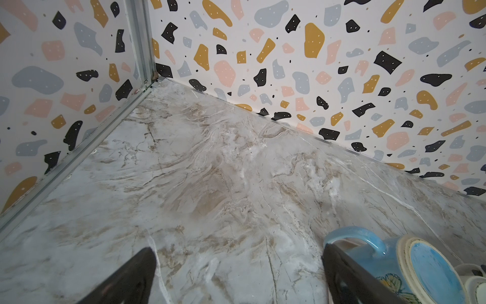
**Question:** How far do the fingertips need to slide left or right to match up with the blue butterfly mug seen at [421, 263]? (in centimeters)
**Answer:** 21.1cm right.

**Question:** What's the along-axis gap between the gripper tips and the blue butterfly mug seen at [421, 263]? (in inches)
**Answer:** ~2.5in.

